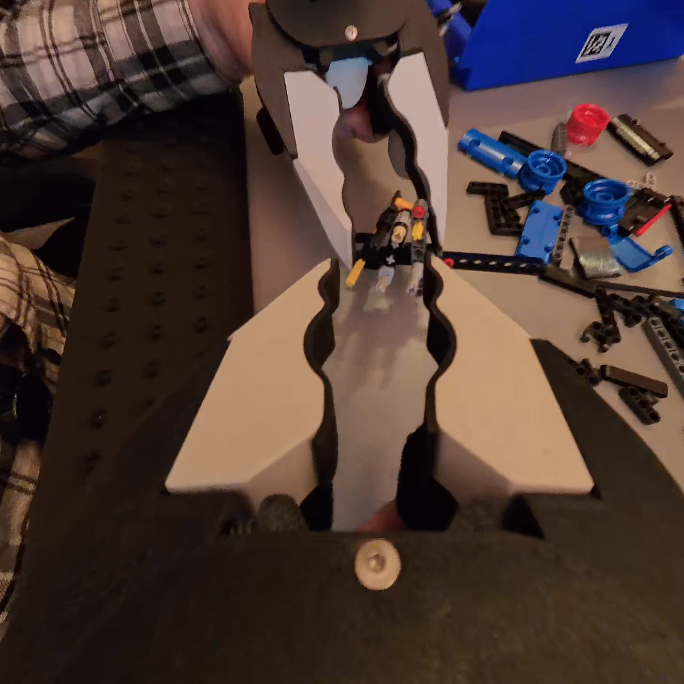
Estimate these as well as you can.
the spot at (214,457) or the spot at (198,173) farther away = spot at (198,173)
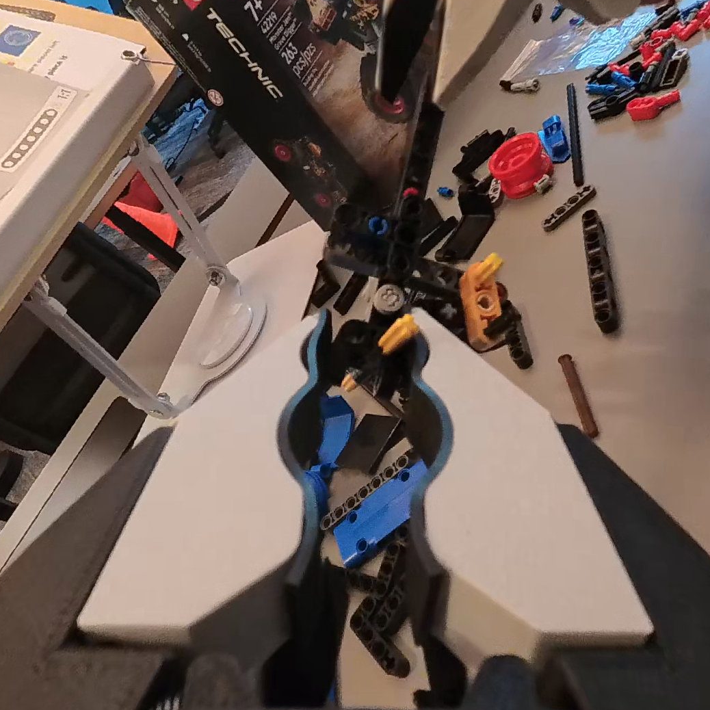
the spot at (648,310) or the spot at (585,115) farther away = spot at (585,115)
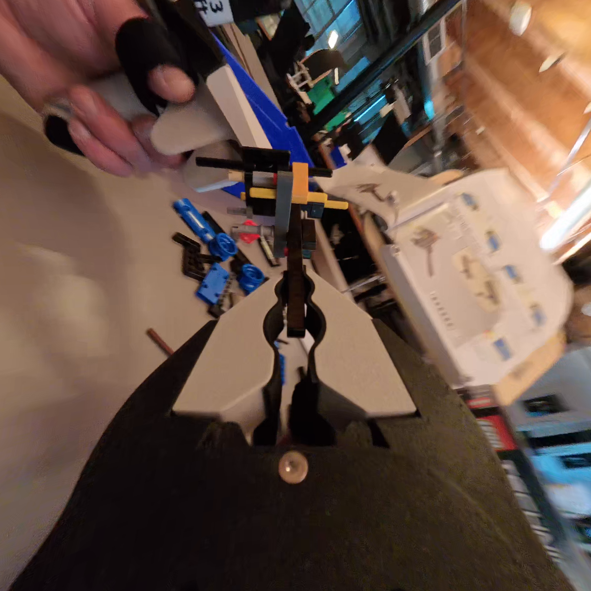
the spot at (412,231) or the spot at (424,362) farther away = spot at (412,231)
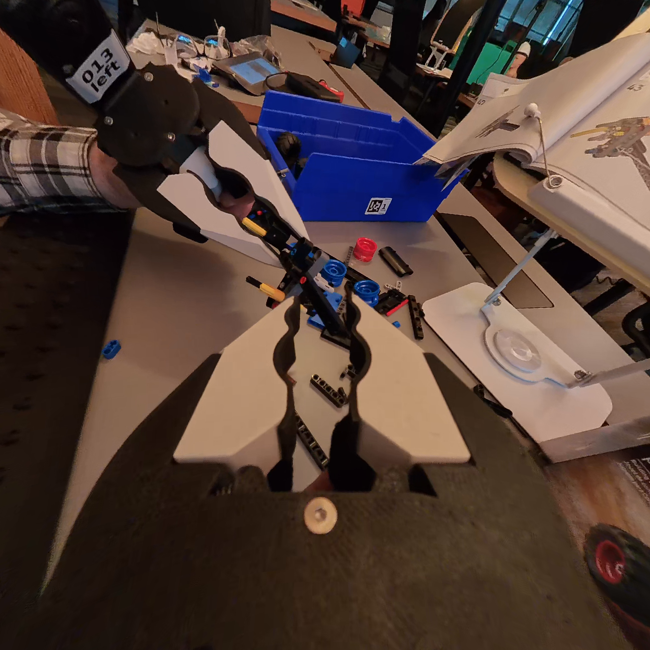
the spot at (365,61) or the spot at (275,474) farther away = spot at (365,61)
